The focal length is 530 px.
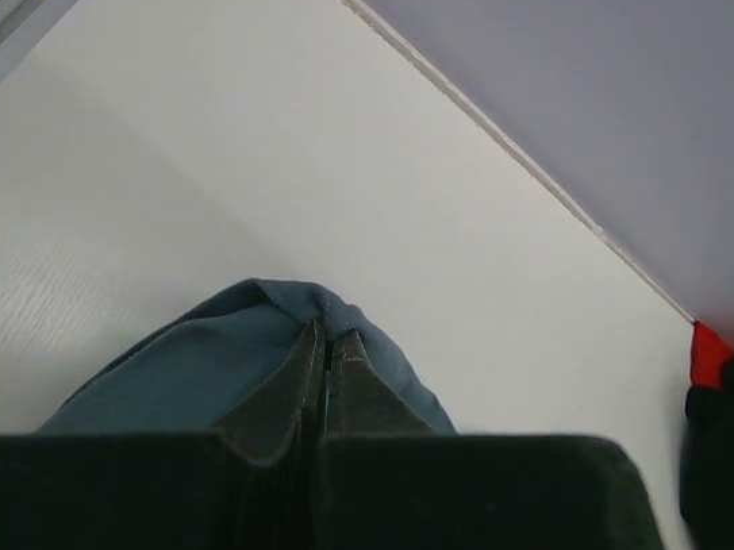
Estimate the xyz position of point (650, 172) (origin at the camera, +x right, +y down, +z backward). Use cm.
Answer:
(29.6, -10.7, -55.2)

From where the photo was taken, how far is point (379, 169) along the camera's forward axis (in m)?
0.495

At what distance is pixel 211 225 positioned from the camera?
40.9 centimetres

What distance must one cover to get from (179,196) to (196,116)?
68mm

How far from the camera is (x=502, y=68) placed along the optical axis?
1.700 feet

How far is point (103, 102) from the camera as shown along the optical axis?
380 millimetres

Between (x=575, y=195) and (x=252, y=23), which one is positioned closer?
(x=252, y=23)

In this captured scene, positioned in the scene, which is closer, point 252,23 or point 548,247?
point 252,23

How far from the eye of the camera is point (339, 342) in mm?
127

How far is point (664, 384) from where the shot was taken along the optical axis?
676 mm

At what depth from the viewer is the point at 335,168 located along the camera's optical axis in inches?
18.59

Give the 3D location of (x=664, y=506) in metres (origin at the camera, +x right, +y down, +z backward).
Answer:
(0.362, 0.281, -0.645)

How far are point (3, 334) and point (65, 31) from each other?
218 mm

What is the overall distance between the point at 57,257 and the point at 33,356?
0.066m

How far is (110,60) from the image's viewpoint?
386mm

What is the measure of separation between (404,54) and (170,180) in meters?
0.276

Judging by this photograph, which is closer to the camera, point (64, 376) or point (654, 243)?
point (64, 376)
